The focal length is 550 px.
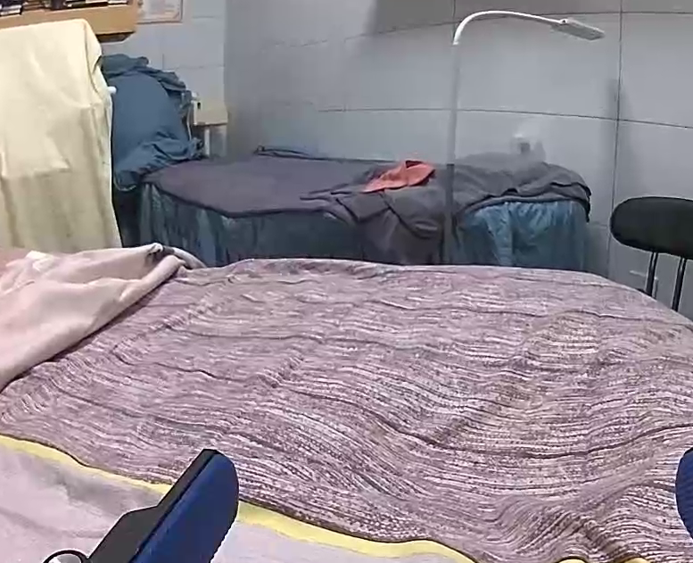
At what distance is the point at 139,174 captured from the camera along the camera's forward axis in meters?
2.130

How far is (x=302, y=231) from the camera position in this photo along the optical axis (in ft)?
3.915

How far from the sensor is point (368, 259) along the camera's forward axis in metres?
1.039

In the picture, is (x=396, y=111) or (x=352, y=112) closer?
(x=396, y=111)

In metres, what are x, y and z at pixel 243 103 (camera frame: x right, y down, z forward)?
(-0.591, -0.955, 2.861)

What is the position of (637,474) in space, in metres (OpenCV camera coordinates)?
(0.168, 0.116, 0.278)

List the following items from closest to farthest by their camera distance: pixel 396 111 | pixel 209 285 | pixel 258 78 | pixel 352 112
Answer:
pixel 209 285, pixel 396 111, pixel 352 112, pixel 258 78

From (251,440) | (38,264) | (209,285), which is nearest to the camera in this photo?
(251,440)

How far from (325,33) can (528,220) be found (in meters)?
1.529

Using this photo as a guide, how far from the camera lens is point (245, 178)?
1.766 m

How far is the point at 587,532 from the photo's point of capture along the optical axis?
231 mm

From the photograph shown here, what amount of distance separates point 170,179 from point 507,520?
1.956 meters

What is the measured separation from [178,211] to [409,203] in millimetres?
1038

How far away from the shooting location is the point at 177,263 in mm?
842

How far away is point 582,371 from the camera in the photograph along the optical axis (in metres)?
0.394

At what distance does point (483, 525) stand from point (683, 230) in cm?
98.6

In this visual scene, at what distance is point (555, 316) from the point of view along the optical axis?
467 mm

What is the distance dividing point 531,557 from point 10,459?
1.233 ft

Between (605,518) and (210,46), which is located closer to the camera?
(605,518)

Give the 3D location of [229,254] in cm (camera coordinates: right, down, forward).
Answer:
(-33.4, -7.6, 153.6)

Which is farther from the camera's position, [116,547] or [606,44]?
[606,44]

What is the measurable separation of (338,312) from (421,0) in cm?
155.9

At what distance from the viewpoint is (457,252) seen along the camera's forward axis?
1.014 m
